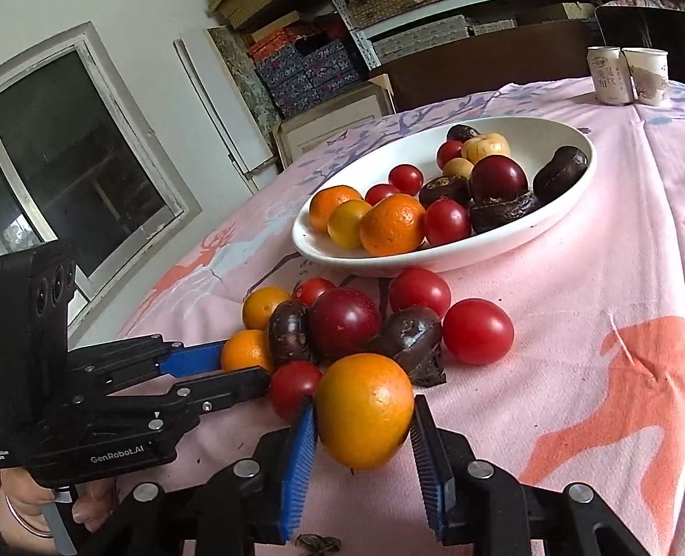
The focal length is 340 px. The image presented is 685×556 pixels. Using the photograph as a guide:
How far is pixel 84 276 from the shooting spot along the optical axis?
1.067 metres

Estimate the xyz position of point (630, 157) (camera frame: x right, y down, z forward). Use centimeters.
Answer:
(25.2, -12.0, 21.0)

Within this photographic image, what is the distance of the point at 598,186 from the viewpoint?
20.0cm

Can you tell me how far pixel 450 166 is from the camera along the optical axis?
0.866 ft

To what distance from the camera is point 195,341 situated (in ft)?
0.941

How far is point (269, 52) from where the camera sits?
146.3 centimetres

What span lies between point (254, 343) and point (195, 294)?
0.748ft

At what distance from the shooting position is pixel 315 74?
4.757ft

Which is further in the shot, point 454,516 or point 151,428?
point 151,428

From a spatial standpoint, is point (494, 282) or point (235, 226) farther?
point (235, 226)

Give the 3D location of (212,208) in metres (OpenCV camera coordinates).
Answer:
(-0.590, -0.324, 1.459)

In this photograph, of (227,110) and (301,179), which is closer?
(301,179)

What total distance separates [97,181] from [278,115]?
3.258 feet

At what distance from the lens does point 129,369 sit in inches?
7.06

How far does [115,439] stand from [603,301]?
0.743 ft

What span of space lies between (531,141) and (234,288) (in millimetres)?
325

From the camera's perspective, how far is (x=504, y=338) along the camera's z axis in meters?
0.126

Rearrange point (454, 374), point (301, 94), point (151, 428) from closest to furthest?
point (151, 428) < point (454, 374) < point (301, 94)

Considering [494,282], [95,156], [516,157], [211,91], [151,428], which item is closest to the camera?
[151,428]

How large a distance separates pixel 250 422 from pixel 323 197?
0.606 ft

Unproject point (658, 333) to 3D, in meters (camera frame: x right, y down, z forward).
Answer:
(0.135, 0.019, 0.098)

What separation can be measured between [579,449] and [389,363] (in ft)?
0.253

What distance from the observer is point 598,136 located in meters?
0.265
